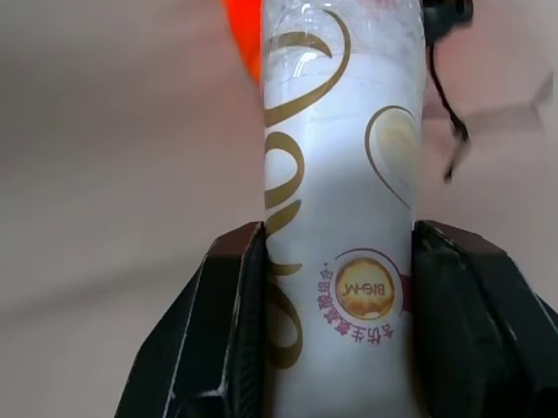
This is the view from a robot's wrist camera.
(1) Find a white tube. Give the pixel, then the depth in inches. If it isn't there, say 'absent'.
Solution: <337, 232>, 3.2 inches
(2) Distance from point <384, 113> to point <109, 296>? Tell me briefly.
Solution: It's about 4.1 inches.
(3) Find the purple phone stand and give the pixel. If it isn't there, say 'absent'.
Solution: absent
(4) How far away does point <378, 362> sit from the point where this was shot? Tell me briefly.
Solution: Depth: 3.0 inches.
